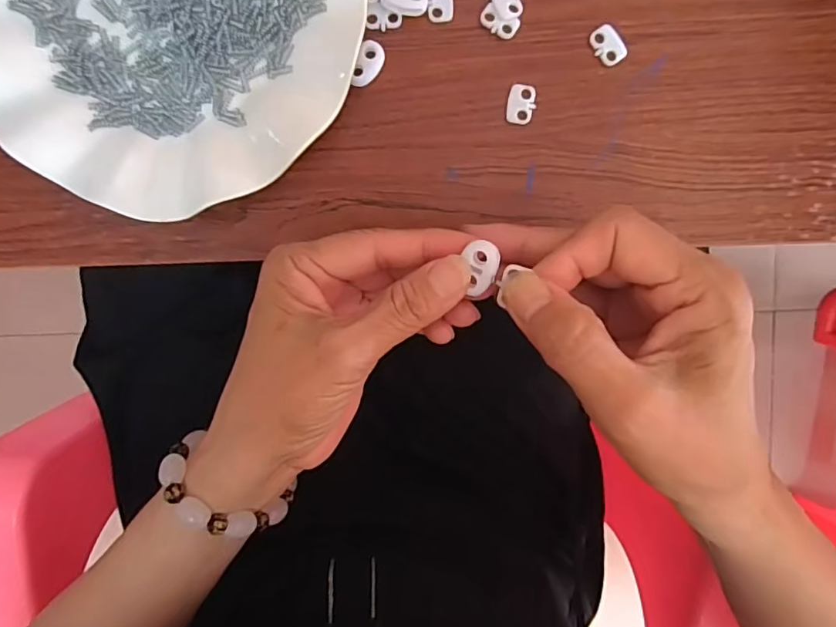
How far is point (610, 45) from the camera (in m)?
0.257
